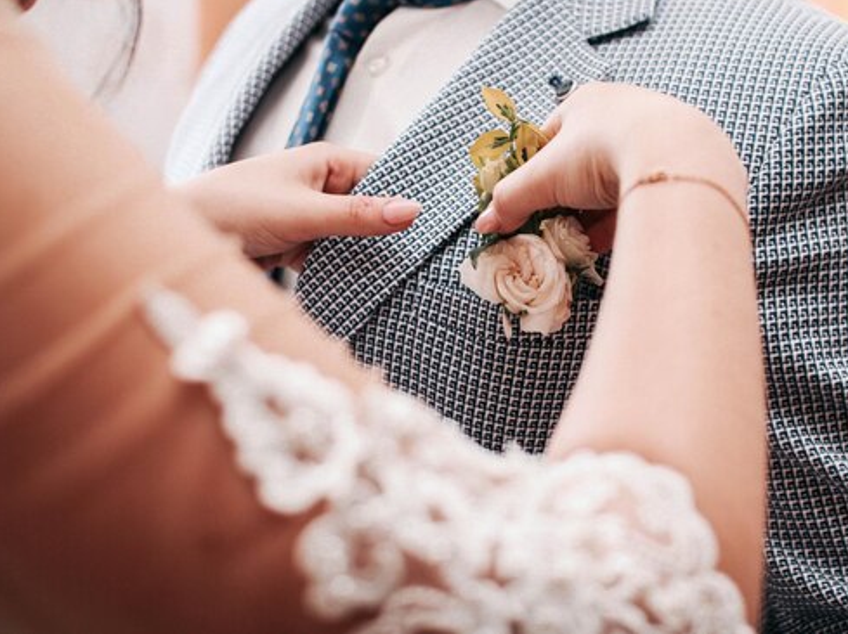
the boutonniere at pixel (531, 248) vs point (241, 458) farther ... boutonniere at pixel (531, 248)
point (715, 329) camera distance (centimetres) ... 61
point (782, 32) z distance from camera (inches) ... 33
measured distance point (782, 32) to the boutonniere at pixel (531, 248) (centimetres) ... 19
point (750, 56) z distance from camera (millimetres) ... 836
